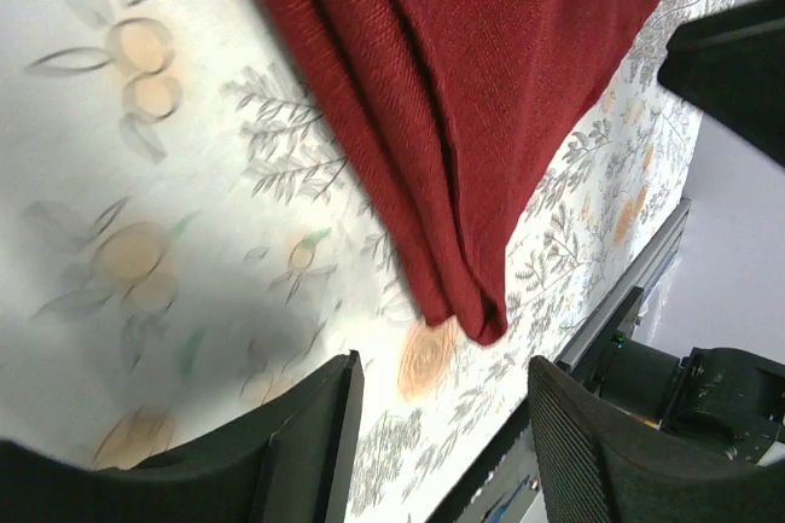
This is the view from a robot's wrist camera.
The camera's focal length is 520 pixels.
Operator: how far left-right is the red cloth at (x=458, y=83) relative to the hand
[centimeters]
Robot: Around 0.5cm right.
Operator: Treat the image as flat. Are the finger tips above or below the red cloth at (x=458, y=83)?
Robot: In the image, the finger tips are below the red cloth at (x=458, y=83).
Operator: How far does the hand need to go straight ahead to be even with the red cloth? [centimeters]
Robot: 6.8cm or so.
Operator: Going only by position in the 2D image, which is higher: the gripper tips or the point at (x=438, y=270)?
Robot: The point at (x=438, y=270) is higher in the 2D image.
